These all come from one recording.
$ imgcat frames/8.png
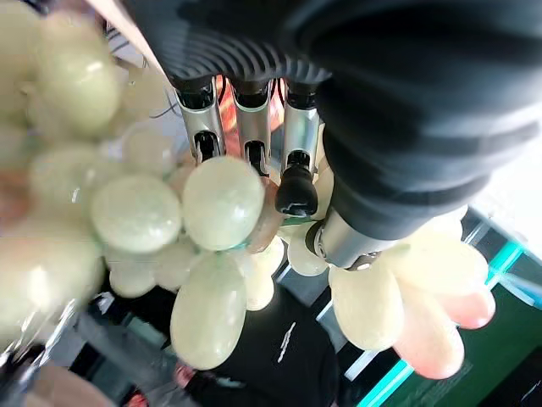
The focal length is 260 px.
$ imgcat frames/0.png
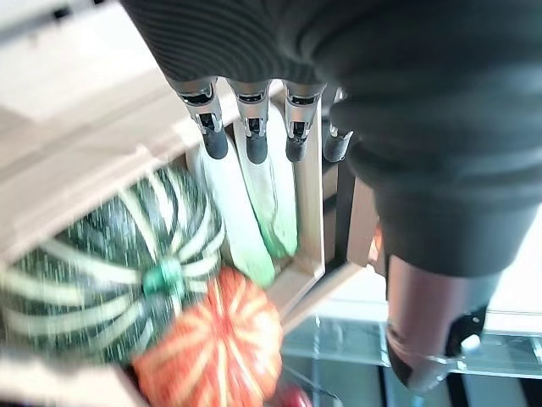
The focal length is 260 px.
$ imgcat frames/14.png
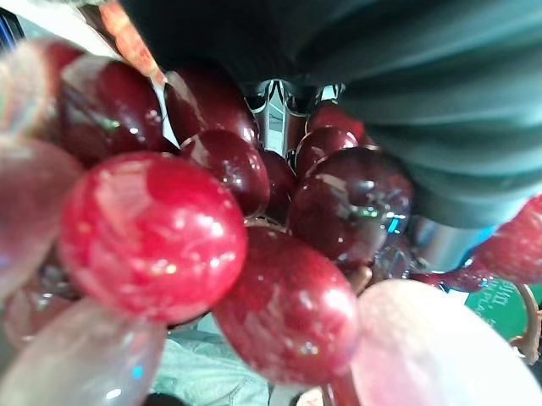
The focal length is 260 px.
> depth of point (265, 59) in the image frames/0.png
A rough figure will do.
7 cm
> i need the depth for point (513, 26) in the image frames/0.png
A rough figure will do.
3 cm
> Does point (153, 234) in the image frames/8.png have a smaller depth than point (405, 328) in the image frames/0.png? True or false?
false
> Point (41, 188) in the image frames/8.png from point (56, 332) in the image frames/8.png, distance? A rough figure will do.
6 cm
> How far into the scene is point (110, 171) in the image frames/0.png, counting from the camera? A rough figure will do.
16 cm
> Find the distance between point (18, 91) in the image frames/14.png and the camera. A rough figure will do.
6 cm
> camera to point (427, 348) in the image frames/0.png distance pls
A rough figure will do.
6 cm
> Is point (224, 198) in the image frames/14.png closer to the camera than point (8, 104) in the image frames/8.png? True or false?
true
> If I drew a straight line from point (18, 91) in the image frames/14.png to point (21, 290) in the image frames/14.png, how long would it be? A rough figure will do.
5 cm
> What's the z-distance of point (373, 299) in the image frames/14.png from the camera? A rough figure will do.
7 cm
